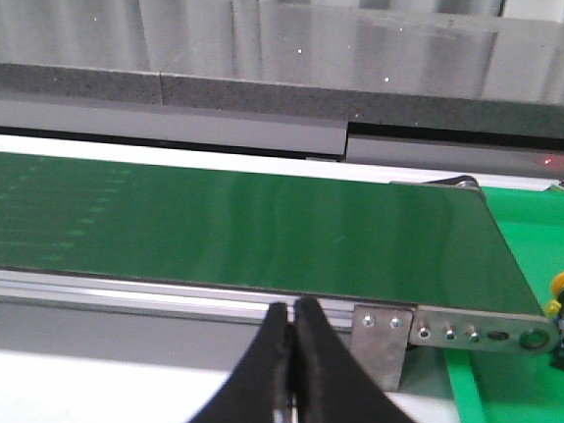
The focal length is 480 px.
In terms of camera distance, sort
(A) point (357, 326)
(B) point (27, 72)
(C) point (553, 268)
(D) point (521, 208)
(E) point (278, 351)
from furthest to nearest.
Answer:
(B) point (27, 72) > (D) point (521, 208) > (C) point (553, 268) > (A) point (357, 326) > (E) point (278, 351)

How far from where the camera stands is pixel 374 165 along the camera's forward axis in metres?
0.592

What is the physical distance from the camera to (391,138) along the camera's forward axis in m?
0.584

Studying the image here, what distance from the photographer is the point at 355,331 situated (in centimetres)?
28.7

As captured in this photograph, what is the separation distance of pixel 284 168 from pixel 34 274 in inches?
12.86

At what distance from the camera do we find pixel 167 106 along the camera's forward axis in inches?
22.43

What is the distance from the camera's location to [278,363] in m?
0.084

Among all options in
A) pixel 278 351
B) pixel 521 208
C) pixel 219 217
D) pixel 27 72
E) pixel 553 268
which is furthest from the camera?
pixel 27 72

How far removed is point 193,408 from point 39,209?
0.177m

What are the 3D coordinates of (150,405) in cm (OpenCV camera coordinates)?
(-8.0, 11.8, 29.9)

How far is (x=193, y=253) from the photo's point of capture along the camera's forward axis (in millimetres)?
312

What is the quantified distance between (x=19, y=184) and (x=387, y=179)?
0.371 m

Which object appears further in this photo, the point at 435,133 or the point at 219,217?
the point at 435,133

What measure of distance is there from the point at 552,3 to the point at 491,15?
0.390 feet

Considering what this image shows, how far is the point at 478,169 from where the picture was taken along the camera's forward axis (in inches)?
22.97

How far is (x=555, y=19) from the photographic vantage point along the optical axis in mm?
1013

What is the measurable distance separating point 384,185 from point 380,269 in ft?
0.370

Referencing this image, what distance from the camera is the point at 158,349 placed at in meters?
0.335

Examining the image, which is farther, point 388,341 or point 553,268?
point 553,268

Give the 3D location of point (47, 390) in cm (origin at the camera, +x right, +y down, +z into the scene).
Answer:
(-14.5, 11.0, 30.5)

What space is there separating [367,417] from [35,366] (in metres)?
0.312

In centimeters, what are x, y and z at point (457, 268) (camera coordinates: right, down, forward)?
(11.3, 3.6, 31.0)
